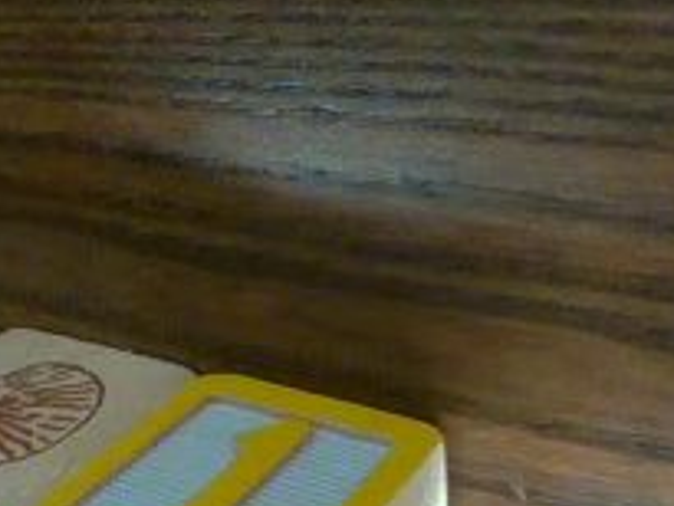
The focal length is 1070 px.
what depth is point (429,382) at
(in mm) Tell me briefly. Seen from the camera, point (429,382) lies at a depth of 104 millimeters.
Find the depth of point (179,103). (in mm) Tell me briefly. The estimated depth of point (179,103) from the camera is 106 millimeters.
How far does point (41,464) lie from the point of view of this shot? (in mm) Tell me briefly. Point (41,464) sits 103 millimeters from the camera.
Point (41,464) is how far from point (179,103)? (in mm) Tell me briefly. A string stretched from point (179,103) to point (41,464) would measure 37 millimeters.
